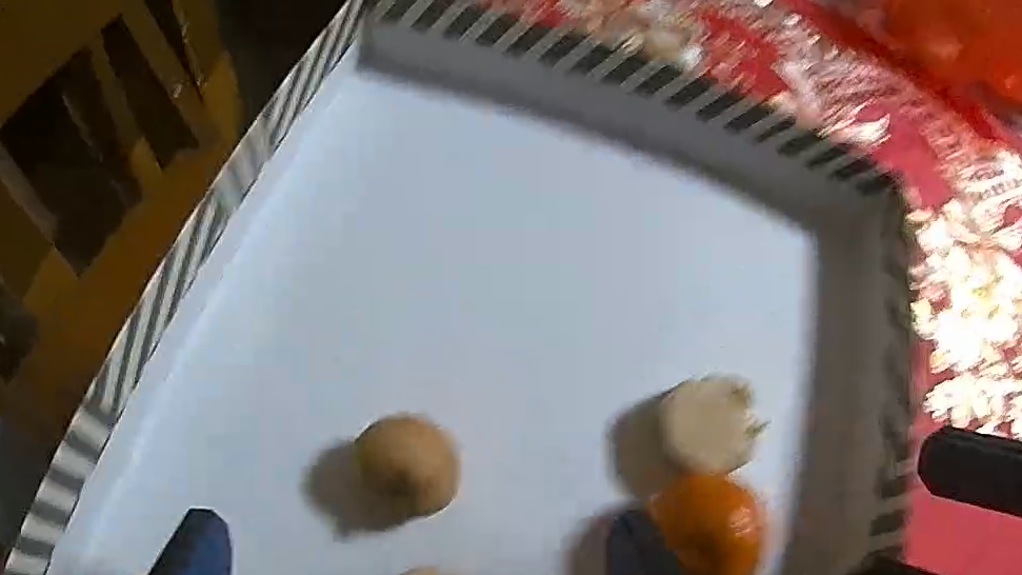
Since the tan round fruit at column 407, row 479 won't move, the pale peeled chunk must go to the left in the image to meet it.
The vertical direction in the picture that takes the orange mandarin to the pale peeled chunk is up.
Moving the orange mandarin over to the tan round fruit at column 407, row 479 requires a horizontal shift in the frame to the left.
